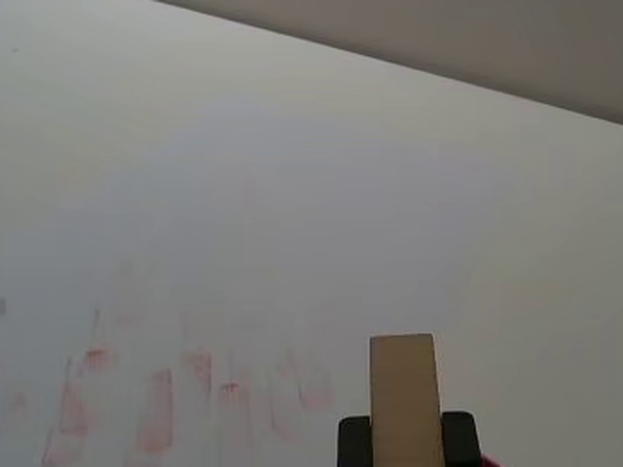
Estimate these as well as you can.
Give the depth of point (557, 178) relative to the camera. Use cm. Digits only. 39.5
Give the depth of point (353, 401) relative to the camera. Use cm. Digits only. 27.0
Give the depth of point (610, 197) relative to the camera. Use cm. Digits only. 37.8
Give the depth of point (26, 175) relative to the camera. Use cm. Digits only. 39.9
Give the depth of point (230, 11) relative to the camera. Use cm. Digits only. 58.7
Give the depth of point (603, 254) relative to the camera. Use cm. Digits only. 34.1
